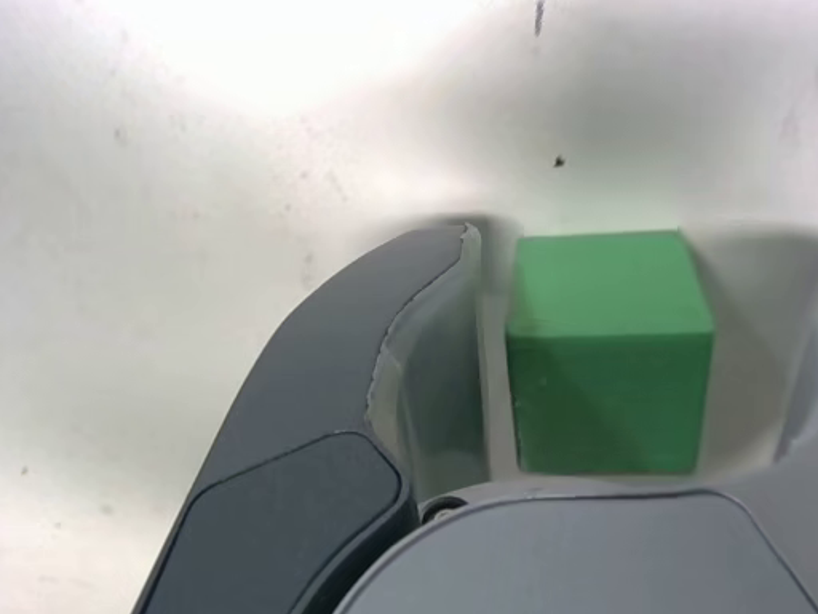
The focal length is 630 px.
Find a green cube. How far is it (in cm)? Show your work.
Pixel: (609, 333)
Edges: (507, 352), (710, 352)
Size in the image = 710 − 507 = 203 px
True size ≈ 3.8 cm
Depth = focal length × true size / size in the image = 630 × 3.8 / 203 = 11.8 cm
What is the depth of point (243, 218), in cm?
15.9
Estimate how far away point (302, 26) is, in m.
0.131
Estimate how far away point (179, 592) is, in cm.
6.1
